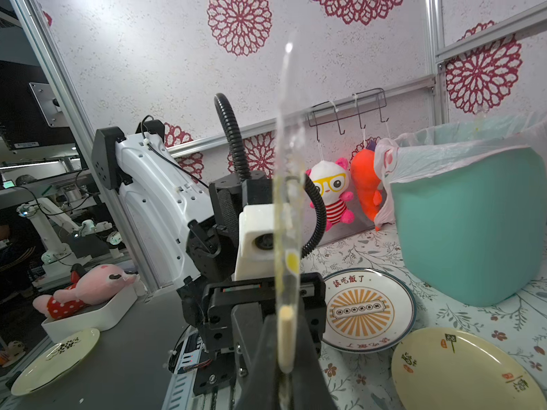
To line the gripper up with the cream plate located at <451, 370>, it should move twenty-two centimetres to the right and twenty-four centimetres down.
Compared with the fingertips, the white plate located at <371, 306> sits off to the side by sixteen centimetres to the right.
